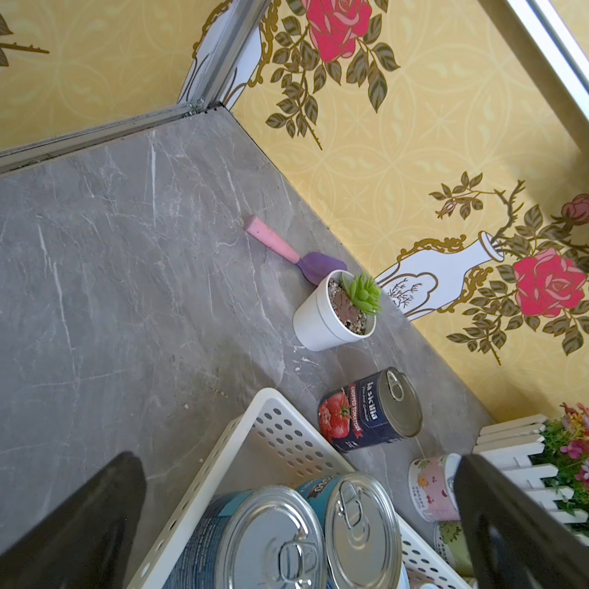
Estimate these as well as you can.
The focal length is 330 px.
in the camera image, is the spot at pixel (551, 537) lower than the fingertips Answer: yes
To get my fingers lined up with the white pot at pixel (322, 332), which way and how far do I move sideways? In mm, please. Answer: 38 mm to the right
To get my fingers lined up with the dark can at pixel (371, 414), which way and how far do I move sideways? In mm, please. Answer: 86 mm to the right
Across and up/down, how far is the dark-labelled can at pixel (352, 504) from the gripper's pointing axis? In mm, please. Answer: 48 mm to the right and 185 mm down
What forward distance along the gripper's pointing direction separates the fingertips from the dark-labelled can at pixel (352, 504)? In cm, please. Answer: about 10 cm
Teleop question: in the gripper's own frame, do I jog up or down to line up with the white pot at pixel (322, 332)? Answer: down
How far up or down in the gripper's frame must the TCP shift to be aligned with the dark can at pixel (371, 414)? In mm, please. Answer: 194 mm down
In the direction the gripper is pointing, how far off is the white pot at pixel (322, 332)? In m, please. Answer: about 0.29 m
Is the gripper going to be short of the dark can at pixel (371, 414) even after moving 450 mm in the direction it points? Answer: no
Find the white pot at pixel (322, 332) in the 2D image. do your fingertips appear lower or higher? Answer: lower
